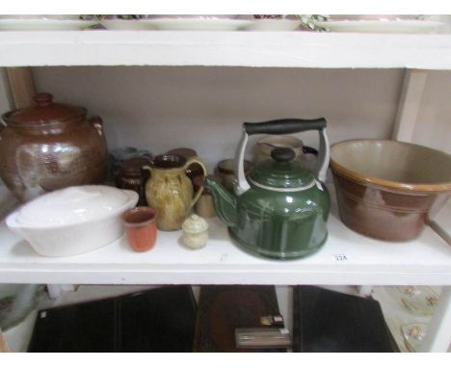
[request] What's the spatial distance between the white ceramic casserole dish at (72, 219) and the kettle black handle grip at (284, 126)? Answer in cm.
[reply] 42.4
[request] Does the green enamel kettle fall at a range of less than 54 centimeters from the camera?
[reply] No.
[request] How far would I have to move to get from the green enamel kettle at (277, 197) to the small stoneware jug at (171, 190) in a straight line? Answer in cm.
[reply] 21.5
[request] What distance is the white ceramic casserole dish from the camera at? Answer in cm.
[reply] 80.1
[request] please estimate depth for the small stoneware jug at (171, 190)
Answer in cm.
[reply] 87.8
